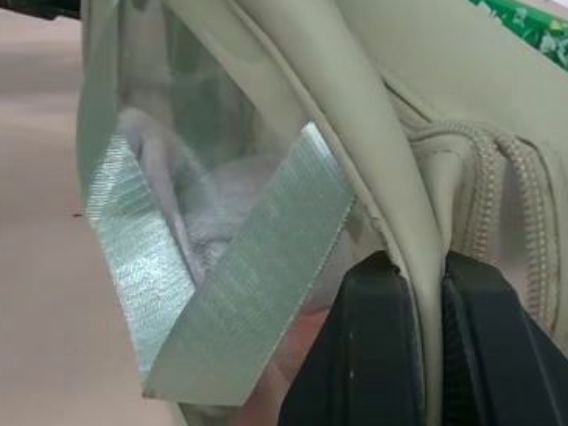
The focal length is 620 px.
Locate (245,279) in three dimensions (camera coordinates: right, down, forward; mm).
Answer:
(-6, 11, 105)

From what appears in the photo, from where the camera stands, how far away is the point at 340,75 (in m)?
0.102

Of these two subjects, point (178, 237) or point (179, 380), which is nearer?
point (179, 380)

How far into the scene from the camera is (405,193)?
91mm

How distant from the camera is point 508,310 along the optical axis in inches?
2.87

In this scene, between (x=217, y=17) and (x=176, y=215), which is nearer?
(x=217, y=17)

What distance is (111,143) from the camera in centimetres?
20.2

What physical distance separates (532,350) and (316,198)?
4.2 cm

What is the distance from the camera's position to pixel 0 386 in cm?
23.5

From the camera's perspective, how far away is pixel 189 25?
14.8cm

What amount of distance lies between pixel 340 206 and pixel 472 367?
37 millimetres

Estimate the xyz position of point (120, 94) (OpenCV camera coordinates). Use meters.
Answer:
(-0.051, -0.038, 0.203)

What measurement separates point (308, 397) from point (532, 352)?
1.01 inches

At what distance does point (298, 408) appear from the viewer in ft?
0.222

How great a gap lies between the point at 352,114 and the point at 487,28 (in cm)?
5.3

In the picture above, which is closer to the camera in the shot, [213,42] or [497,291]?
[497,291]

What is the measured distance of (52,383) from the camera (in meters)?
0.238

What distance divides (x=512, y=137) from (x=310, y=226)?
38 mm

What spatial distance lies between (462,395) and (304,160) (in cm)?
4.6

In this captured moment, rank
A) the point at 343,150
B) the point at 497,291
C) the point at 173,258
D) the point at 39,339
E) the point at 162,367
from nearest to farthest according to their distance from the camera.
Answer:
the point at 497,291
the point at 343,150
the point at 162,367
the point at 173,258
the point at 39,339

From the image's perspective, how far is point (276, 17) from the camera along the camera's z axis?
0.113 m

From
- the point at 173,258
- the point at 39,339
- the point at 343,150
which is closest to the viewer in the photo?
the point at 343,150

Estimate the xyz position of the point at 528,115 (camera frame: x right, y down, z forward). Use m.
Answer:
(0.045, -0.018, 0.110)
